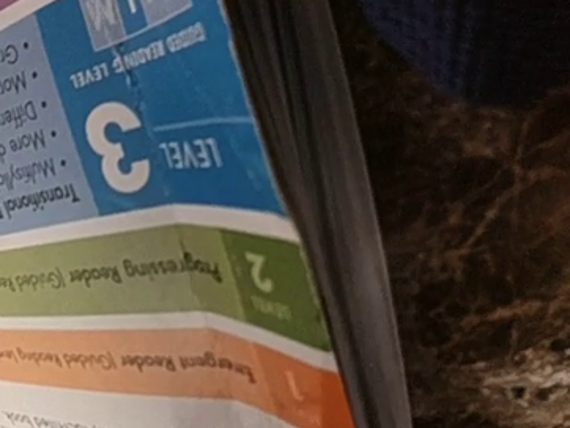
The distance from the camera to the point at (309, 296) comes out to 7.5 cm.
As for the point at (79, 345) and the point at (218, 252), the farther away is the point at (79, 345).
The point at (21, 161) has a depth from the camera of 8.9 cm.
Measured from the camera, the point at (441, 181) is 7.0 cm away.
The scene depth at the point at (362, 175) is 7.2 cm.
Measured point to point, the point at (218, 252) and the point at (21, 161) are 4.1 cm apart.
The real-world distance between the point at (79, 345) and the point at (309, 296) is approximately 5.5 cm.
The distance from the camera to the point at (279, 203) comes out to 7.1 cm.
